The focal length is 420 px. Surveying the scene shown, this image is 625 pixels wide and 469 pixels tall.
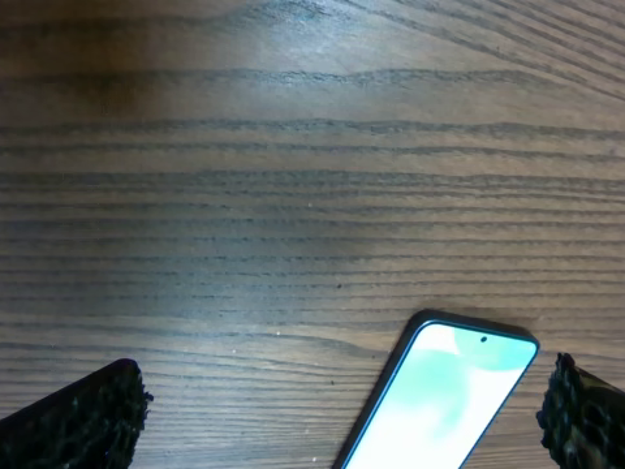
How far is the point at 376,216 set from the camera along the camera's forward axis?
0.540 feet

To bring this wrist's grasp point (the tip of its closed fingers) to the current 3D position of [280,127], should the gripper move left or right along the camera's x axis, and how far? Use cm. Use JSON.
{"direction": "left", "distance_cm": 1.8}

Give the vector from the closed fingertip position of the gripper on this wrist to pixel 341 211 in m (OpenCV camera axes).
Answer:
(0.003, -0.043, 0.066)

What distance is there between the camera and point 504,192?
171 mm

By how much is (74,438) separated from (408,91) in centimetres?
13.2

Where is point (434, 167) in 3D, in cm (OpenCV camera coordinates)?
(4.7, -2.6, 16.0)

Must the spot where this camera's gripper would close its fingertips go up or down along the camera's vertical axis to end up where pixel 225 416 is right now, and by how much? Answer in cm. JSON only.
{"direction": "down", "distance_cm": 4.9}

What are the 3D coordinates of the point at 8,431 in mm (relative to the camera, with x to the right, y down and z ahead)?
(-45, 29, 66)

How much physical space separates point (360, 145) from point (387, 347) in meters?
0.098

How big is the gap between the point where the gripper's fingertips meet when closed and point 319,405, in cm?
12.0

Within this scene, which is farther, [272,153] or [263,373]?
[263,373]

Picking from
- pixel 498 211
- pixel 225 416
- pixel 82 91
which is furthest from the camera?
pixel 225 416

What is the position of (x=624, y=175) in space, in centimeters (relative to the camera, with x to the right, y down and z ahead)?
(14.2, -2.7, 17.9)

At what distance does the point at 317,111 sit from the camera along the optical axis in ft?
0.469

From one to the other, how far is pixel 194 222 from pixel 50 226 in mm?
44

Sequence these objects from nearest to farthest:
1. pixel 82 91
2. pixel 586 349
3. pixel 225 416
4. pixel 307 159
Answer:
pixel 82 91 → pixel 307 159 → pixel 225 416 → pixel 586 349

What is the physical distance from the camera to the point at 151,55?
0.419 feet

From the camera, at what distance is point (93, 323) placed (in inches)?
6.40

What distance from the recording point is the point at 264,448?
0.210 meters

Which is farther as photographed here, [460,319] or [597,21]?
[460,319]

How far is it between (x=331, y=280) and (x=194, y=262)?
5.3 centimetres

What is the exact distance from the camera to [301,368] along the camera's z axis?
0.628ft

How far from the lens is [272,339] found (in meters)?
0.181

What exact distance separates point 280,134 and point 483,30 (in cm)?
7.9

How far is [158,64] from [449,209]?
0.116 meters

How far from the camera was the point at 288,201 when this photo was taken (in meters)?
0.155

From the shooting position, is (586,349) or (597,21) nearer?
(597,21)
